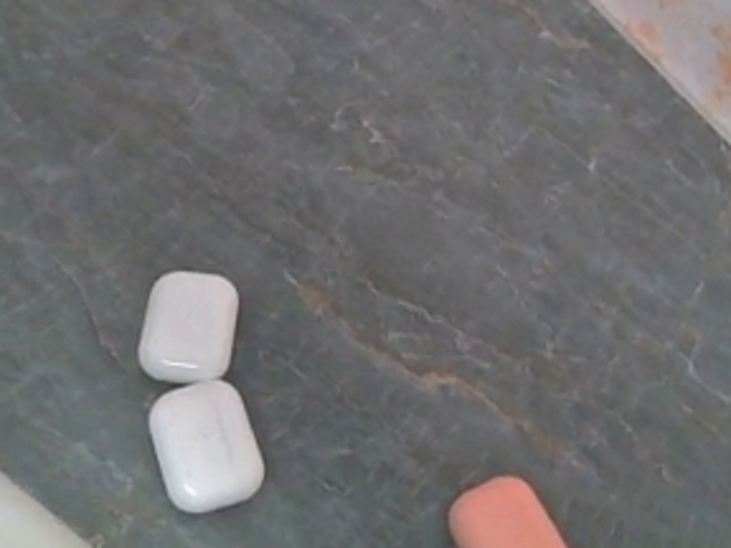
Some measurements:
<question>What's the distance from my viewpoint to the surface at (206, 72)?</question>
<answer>24.0 inches</answer>
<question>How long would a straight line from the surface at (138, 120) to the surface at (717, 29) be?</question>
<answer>15.2 inches</answer>
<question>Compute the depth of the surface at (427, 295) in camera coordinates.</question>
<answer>21.5 inches</answer>
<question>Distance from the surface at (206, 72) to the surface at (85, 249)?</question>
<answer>5.9 inches</answer>
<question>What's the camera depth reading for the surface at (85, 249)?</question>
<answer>20.7 inches</answer>
